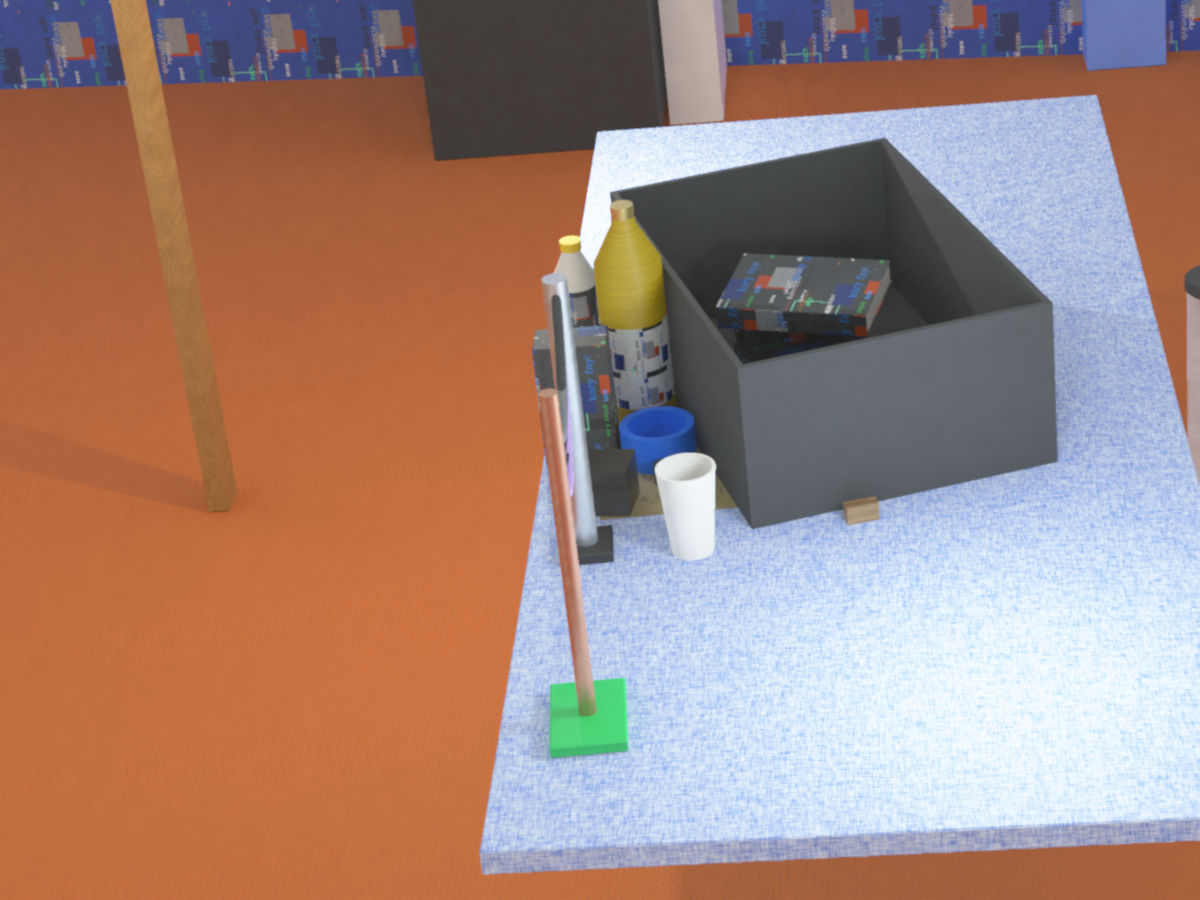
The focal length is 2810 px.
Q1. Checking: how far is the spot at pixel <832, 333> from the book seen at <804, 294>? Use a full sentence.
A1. Measured point to point, the spot at pixel <832, 333> and the book seen at <804, 294> are 7 centimeters apart.

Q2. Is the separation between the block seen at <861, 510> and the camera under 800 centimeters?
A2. yes

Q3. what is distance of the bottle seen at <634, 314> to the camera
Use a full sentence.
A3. The distance from the camera to the bottle seen at <634, 314> is 360 centimeters.

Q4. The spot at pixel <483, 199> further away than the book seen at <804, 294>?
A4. yes

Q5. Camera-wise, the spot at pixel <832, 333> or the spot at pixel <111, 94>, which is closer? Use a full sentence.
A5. Out of the spot at pixel <832, 333> and the spot at pixel <111, 94>, closest to the camera is the spot at pixel <832, 333>.

